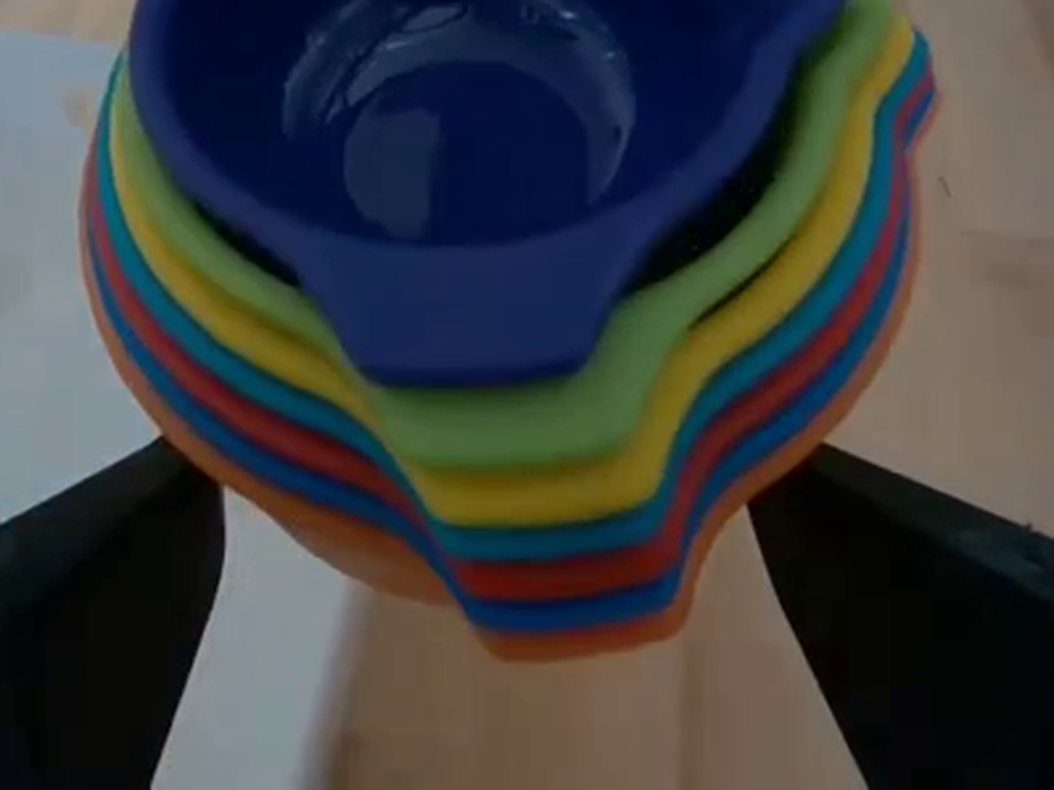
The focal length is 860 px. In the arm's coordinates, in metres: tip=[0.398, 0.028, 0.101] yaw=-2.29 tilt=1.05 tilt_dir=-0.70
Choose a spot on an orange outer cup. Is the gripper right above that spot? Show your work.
Orange outer cup: at (336, 540)
Where the gripper would land: (497, 699)
Gap right in the picture ≈ -0.018 m
Gap up in the picture ≈ -0.022 m, after correcting for the viewing angle (in raw pixels, the point is above the landing spot)
Picture right, in the arm's axes = (cos(yaw), sin(yaw)) = (cos(-2.29), sin(-2.29)) = (-0.659, -0.752)
Picture up, in the arm's axes = (-sin(yaw), cos(yaw)) = (0.752, -0.659)
Move = gap right × picture right + gap up × picture up = -0.018 × (-0.659, -0.752) + (-0.022) × (0.752, -0.659) = (-0.005, 0.028) m
New position = tip + move = (0.398, 0.028) + (-0.005, 0.028) = (0.393, 0.056) m
Distance to move = √((-0.005)² + 0.028²) = 0.028 m
Lined up (within 0.02 m)? 0.028 ≥ 0.02, so no
